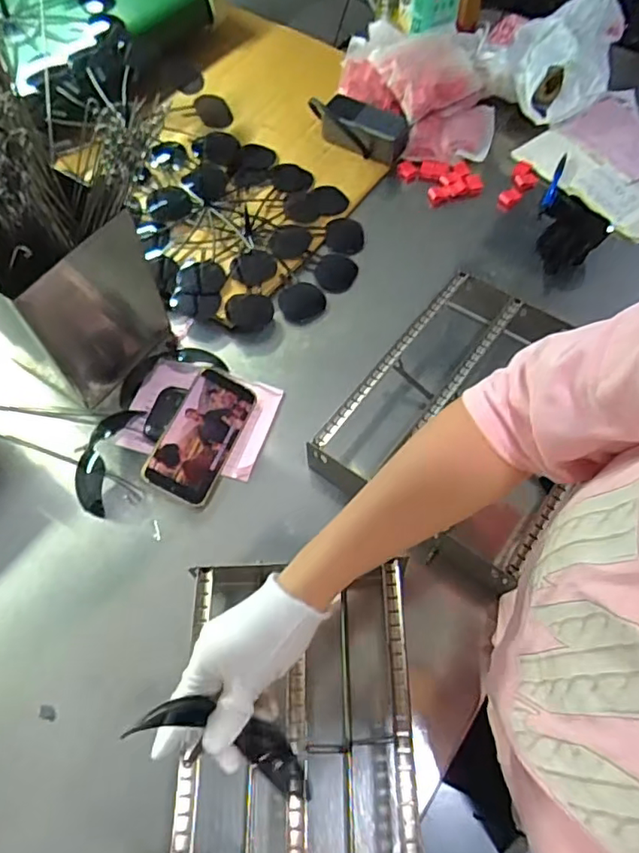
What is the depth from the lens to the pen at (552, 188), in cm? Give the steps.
Edge pixels: (565, 153), (543, 214)
Real size across the line of sight ~ 9.8 cm
Size in pixels = sqrt((565 - 543)**2 + (214 - 153)**2) = 65 px
Focal length ~ 570 px
Distance = focal length * real size / size in pixels = 570 * 9.8 / 65 = 85.9 cm
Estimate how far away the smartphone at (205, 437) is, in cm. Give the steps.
Edge pixels: (230, 377), (170, 495)
Real size across the line of sight ~ 15.2 cm
Size in pixels = sqrt((230 - 170)**2 + (495 - 377)**2) = 132 px
Distance = focal length * real size / size in pixels = 570 * 15.2 / 132 = 65.6 cm
